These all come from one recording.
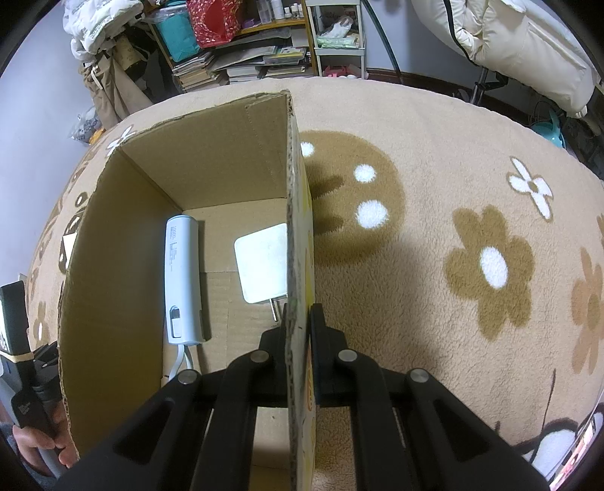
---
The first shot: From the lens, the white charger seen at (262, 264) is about 162 mm away.
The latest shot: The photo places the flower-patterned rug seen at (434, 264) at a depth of 161 mm.
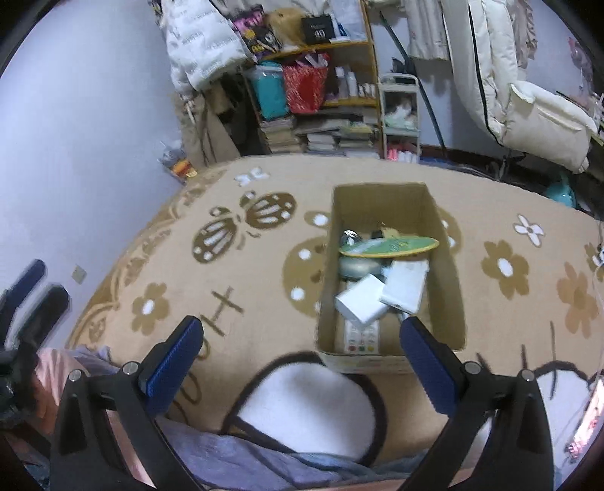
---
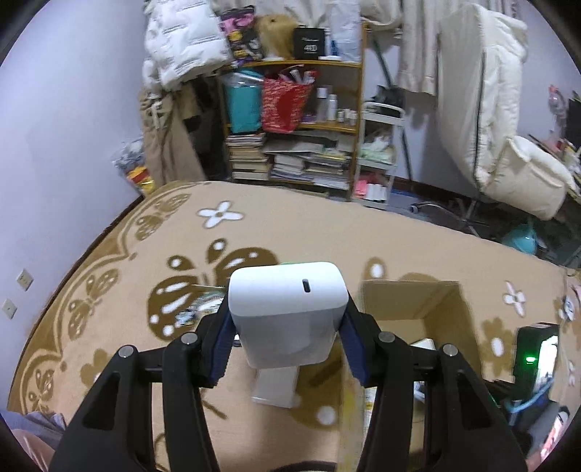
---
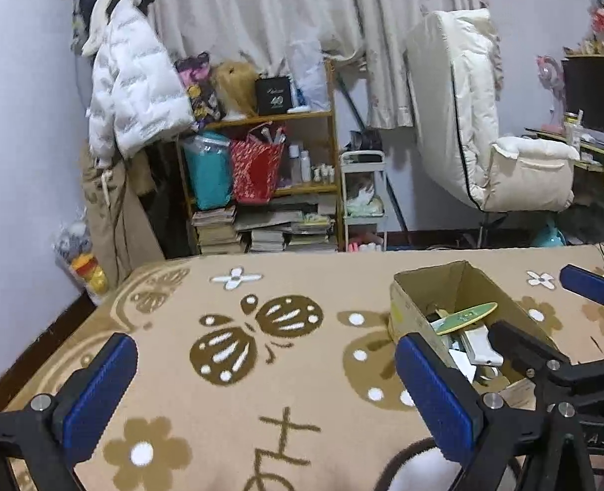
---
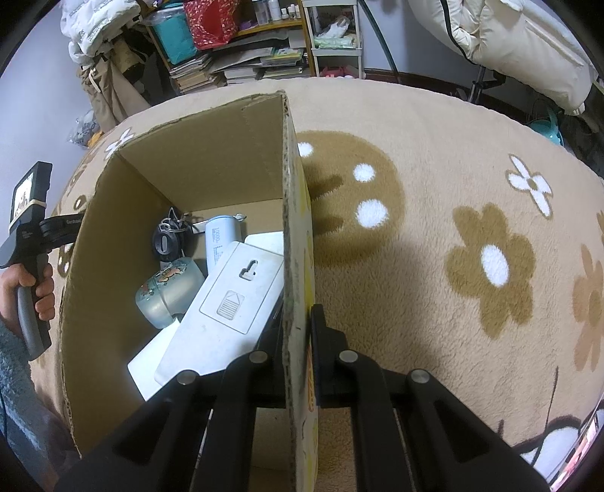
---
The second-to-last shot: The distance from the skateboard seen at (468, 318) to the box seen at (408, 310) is 96 mm.
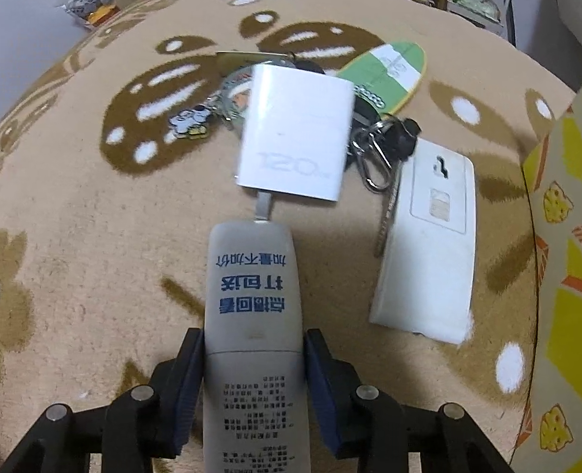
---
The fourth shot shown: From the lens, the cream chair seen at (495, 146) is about 785 mm away.
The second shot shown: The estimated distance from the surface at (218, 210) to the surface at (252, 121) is 1018 mm.
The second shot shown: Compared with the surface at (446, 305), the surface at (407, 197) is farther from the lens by 100 mm.
